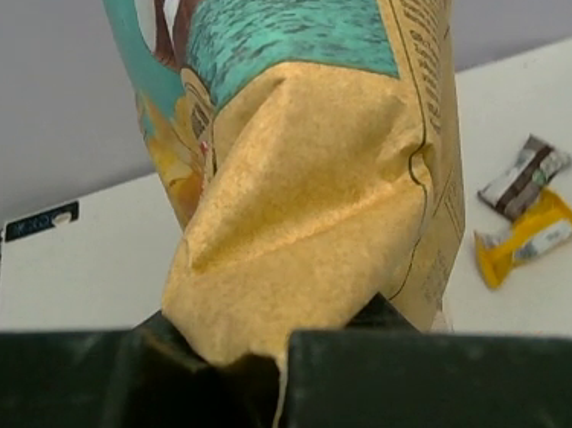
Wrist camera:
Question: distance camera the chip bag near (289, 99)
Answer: 9.4 centimetres.

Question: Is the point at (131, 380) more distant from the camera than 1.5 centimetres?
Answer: Yes.

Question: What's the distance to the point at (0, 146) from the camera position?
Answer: 77.2 centimetres.

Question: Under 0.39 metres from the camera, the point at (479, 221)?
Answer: No.

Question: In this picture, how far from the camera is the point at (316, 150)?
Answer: 9.2 centimetres.

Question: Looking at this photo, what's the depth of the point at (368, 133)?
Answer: 9.6 centimetres.

